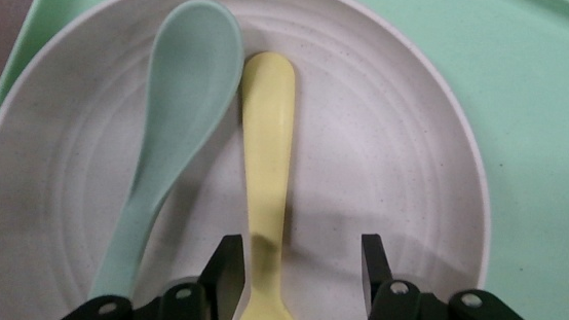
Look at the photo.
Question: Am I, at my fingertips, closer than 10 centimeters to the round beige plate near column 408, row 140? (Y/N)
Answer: Y

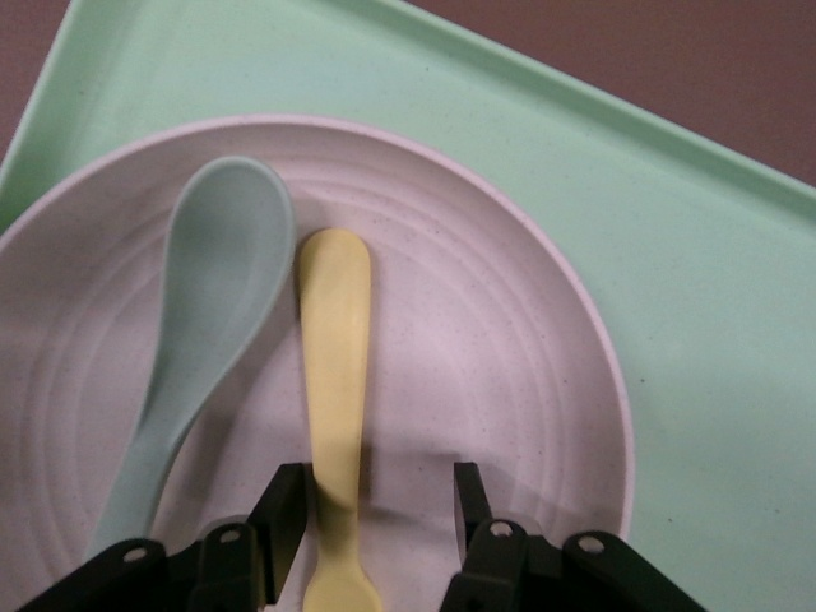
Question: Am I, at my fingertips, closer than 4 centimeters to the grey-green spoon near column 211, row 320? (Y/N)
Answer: N

